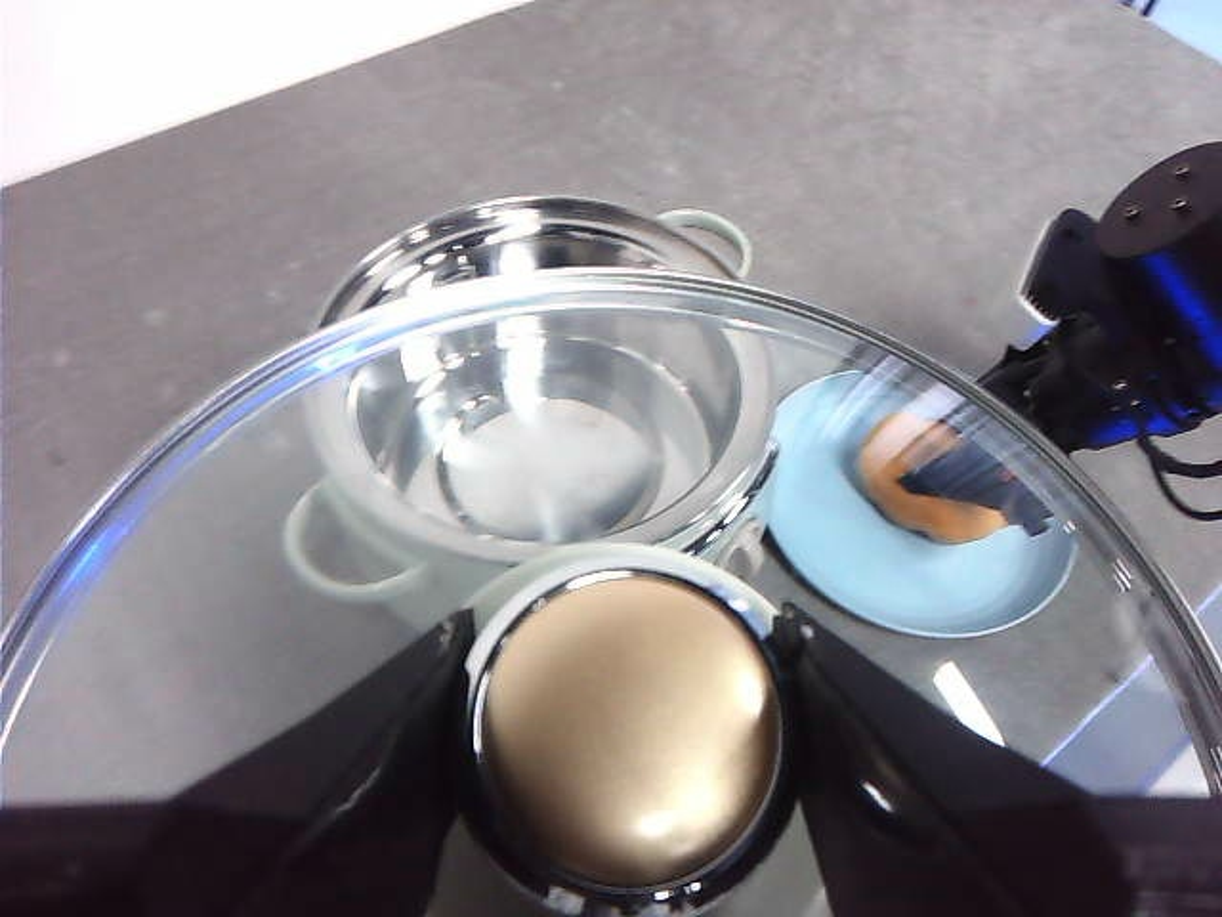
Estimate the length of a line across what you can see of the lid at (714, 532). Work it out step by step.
True size: about 21.1 cm
Endpoints: (70, 538), (1124, 529)
Size in pixels = sqrt((1124 - 70)^2 + (538 - 529)^2) = 1054 px
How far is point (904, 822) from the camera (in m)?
0.058
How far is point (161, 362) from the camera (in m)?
0.618
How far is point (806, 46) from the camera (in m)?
0.831
